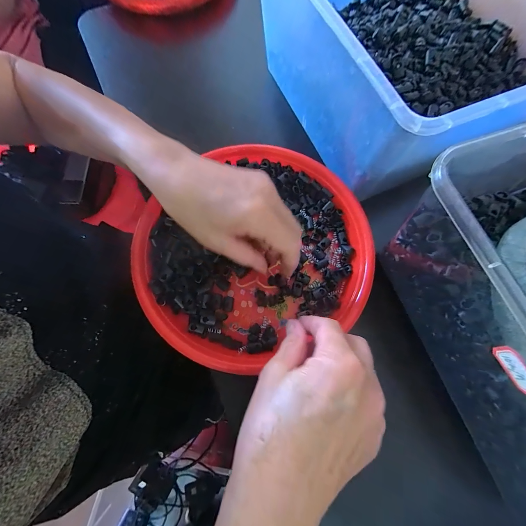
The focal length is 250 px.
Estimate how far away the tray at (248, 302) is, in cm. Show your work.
Opposite edges: (130, 259), (374, 259)
Actual size: about 26.1 cm
Size in the image = 374 - 130 = 244 px
Distance = focal length * actual size / size in the image = 250 * 26.1 / 244 = 26.7 cm
